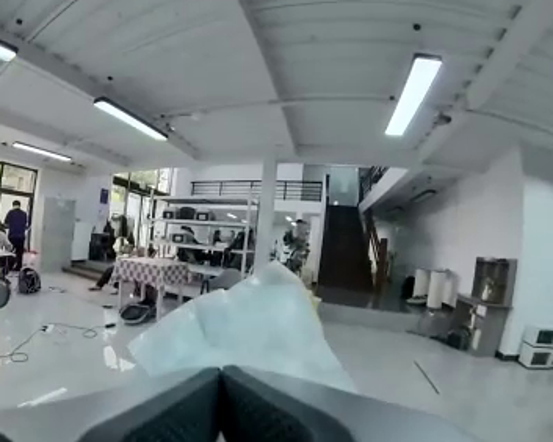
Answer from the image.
Which one is more in the foreground, pixel x=431, y=297 or pixel x=165, y=127? Reply in plain English. -> Comparing how far pixel x=431, y=297 and pixel x=165, y=127 are from the camera, the nearer is pixel x=165, y=127.
Which one is more in the foreground, pixel x=415, y=281 or pixel x=184, y=127? Reply in plain English. -> Comparing how far pixel x=415, y=281 and pixel x=184, y=127 are from the camera, the nearer is pixel x=184, y=127.
Which one is more in the foreground, pixel x=57, y=353 or pixel x=30, y=116? Reply in plain English. -> Comparing how far pixel x=57, y=353 and pixel x=30, y=116 are from the camera, the nearer is pixel x=57, y=353.
distance from camera to pixel x=387, y=163? Reply in plain English. -> As far as I can tell, pixel x=387, y=163 is 3.80 metres from the camera.
